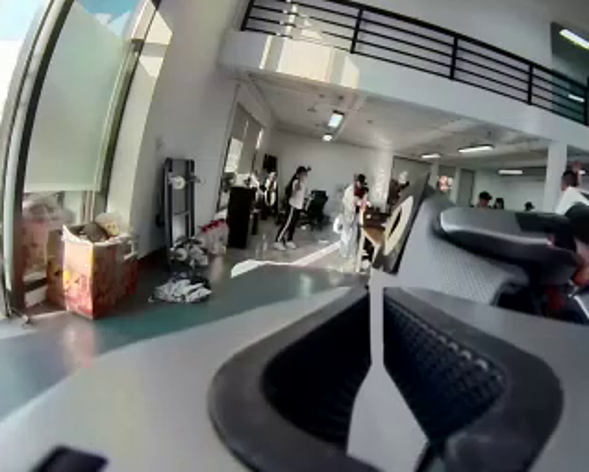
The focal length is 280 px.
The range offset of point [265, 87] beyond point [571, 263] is 4.31 meters.
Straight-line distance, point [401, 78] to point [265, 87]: 2.44 meters.
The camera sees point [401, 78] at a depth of 3.00 meters.
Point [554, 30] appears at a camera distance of 2.62 meters.
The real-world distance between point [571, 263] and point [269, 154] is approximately 5.61 meters.
